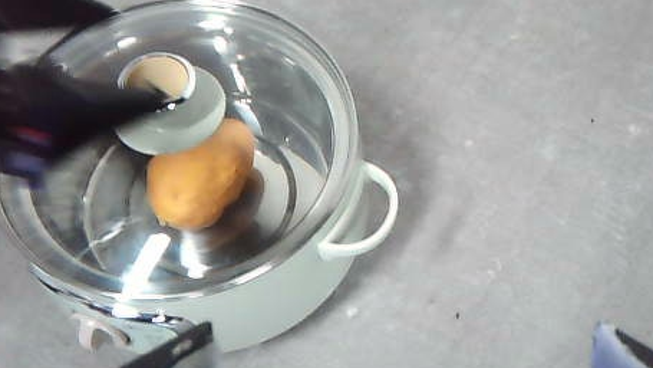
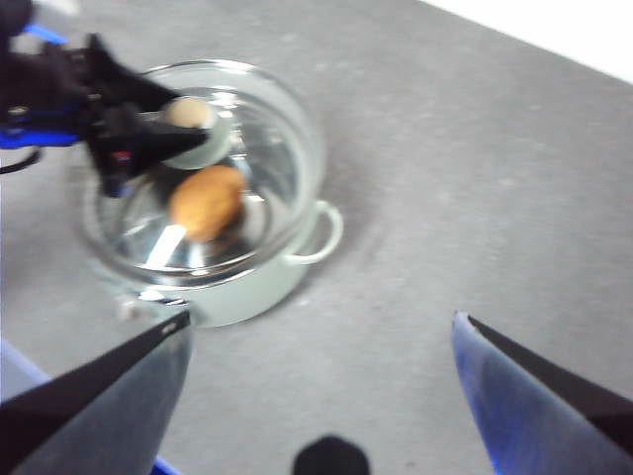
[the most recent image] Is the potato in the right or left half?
Left
